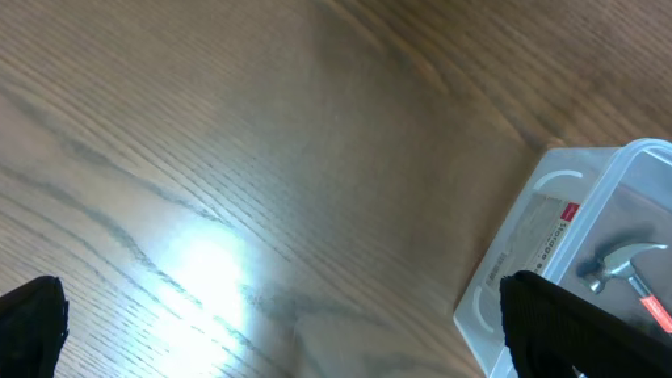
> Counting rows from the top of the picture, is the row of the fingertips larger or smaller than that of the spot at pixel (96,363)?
smaller
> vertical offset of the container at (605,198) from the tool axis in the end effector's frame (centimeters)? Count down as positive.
6.4
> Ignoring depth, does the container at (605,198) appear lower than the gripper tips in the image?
no
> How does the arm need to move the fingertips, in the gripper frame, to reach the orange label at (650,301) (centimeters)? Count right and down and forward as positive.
28.0, 18.8, 17.6
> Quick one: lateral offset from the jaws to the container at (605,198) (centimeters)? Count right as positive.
17.8
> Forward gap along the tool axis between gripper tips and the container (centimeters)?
13.5
